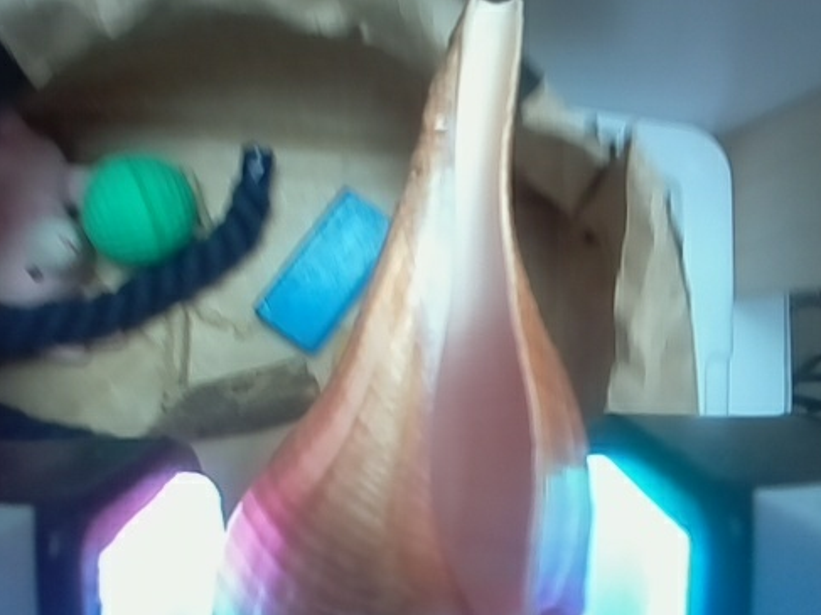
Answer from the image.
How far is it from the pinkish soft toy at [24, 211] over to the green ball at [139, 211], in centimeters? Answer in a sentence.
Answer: The pinkish soft toy at [24, 211] and the green ball at [139, 211] are 3.6 cm apart.
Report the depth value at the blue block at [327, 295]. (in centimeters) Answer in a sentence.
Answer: The z-distance from the camera to the blue block at [327, 295] is 21.4 cm.
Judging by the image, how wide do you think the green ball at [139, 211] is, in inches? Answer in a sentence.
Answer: From the image, the width of the green ball at [139, 211] is estimated at 1.5 in.
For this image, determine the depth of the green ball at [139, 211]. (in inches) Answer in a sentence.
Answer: The estimated depth of the green ball at [139, 211] from the camera is 7.1 in.
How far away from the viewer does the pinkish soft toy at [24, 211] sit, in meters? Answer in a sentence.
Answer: In camera coordinates, the pinkish soft toy at [24, 211] has a depth of 0.173 m.
